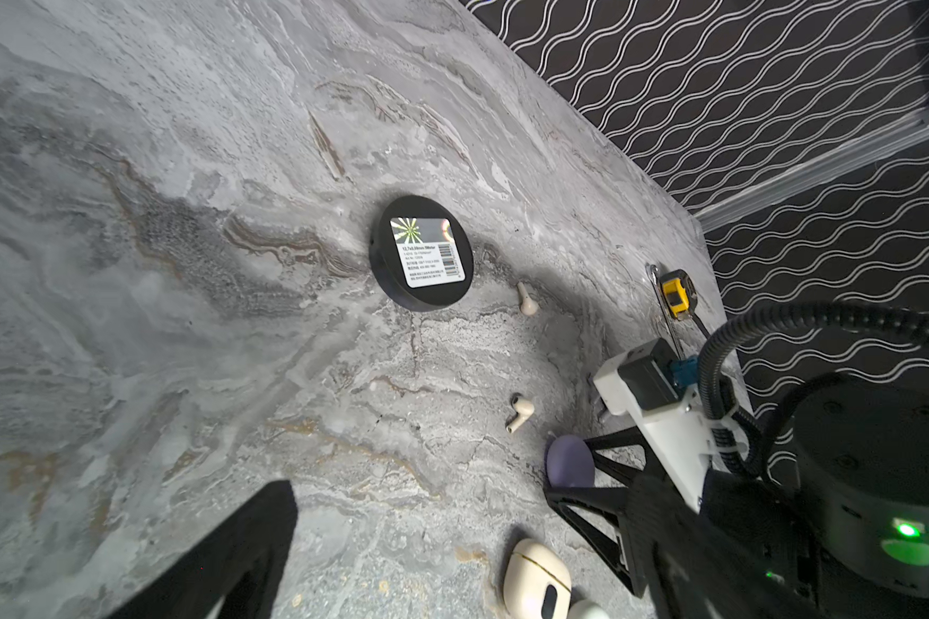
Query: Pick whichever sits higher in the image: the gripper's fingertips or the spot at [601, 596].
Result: the gripper's fingertips
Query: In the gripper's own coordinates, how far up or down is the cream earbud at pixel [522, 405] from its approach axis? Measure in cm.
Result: 11.6 down
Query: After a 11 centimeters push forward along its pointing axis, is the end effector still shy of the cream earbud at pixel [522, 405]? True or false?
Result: true
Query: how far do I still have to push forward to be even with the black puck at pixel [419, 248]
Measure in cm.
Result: 18.3
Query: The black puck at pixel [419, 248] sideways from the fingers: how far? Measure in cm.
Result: 3.4 to the left
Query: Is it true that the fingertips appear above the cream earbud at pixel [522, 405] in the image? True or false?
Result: false
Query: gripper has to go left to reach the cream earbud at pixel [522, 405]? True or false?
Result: false
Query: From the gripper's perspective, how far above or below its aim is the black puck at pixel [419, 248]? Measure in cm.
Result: 0.4 up
